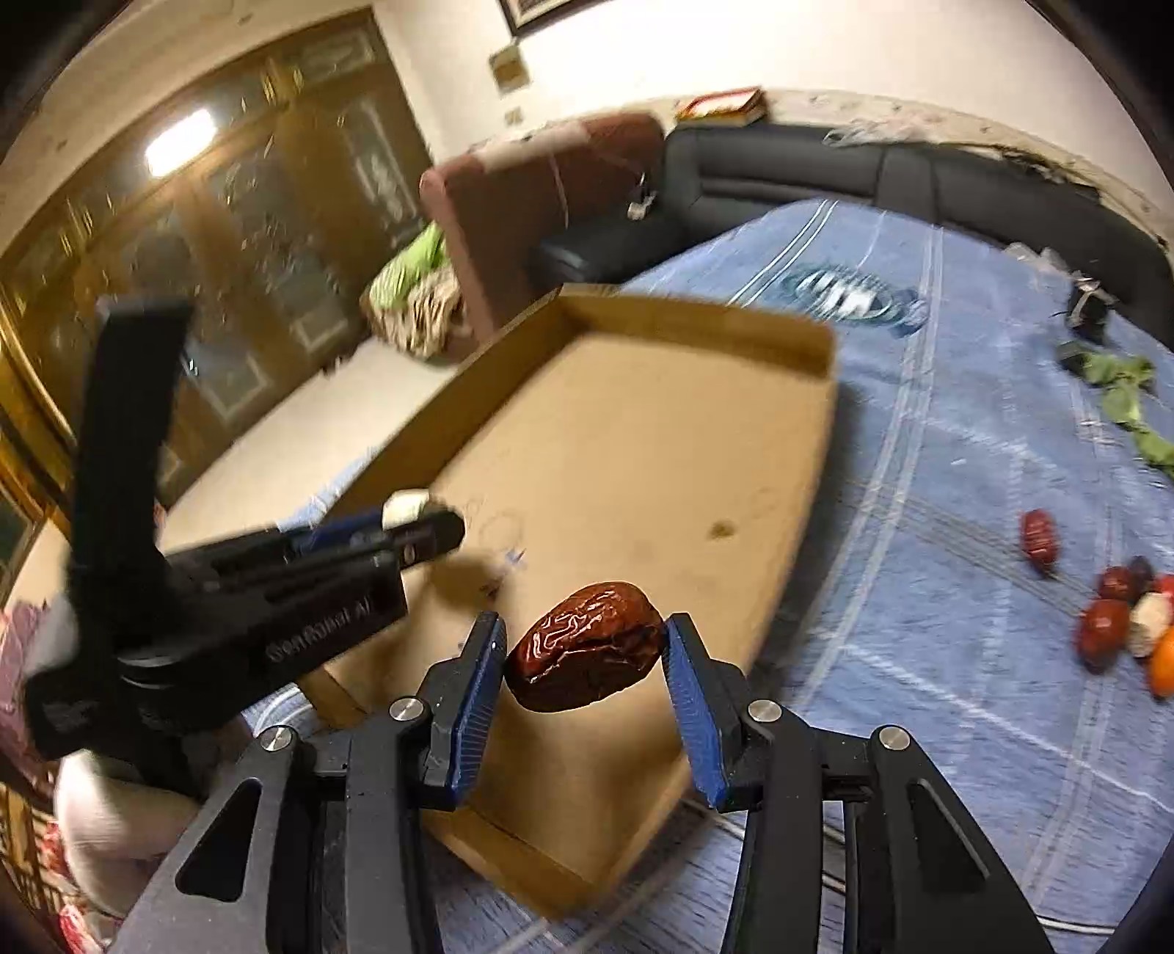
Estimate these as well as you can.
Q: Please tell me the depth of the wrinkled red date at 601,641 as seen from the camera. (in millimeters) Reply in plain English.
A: Seen from the camera, the wrinkled red date at 601,641 lies at a depth of 108 millimeters.
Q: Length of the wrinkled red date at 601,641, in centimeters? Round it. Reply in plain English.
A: From one end to the other, the wrinkled red date at 601,641 is roughly 4 centimeters.
